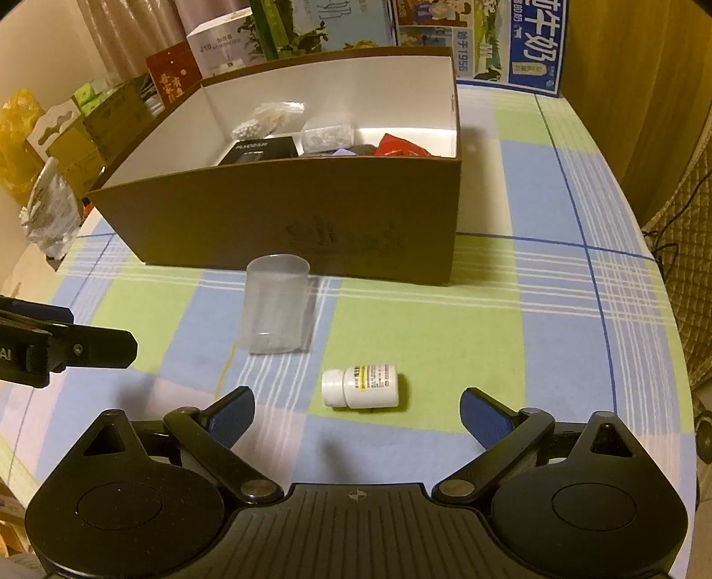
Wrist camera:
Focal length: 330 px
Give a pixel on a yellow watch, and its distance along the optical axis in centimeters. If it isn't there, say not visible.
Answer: not visible
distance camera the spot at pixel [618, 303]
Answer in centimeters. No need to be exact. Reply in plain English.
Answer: Estimated at 22 centimetres.
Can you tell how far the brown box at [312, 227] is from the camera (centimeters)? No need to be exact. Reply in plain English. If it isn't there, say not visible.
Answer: Maybe 23 centimetres.
